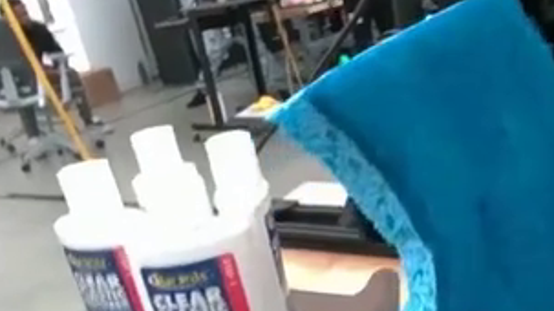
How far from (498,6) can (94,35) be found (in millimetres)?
5974

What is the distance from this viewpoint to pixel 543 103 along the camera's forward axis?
0.125m

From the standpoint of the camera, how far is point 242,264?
306mm

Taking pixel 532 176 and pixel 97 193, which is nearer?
pixel 532 176

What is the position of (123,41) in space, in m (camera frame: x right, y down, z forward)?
(-1.377, -1.027, 5.937)

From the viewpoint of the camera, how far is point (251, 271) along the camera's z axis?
310 mm

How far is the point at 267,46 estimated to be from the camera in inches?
184.36

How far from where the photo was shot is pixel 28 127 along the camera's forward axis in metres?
4.851

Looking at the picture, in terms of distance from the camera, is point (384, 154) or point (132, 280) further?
point (132, 280)

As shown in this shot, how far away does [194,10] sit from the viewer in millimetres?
4132

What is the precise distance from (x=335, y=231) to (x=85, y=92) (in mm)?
4981

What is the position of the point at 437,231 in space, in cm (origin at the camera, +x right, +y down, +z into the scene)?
(2.9, 1.4, 10.5)

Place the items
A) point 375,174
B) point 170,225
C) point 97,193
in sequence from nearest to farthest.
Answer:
point 375,174
point 170,225
point 97,193

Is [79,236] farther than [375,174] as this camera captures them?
Yes

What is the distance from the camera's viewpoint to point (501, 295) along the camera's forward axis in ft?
0.364

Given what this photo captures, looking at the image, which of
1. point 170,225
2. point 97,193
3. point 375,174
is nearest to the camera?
point 375,174

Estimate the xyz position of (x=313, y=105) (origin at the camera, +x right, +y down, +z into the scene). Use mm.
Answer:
(6, -8, 101)

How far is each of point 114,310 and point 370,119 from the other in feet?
0.967

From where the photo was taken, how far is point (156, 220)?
12.08 inches

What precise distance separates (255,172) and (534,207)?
9.62 inches

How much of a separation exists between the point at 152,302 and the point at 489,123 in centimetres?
24.0

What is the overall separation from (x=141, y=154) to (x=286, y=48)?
403.8 centimetres

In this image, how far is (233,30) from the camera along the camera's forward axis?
15.026 feet
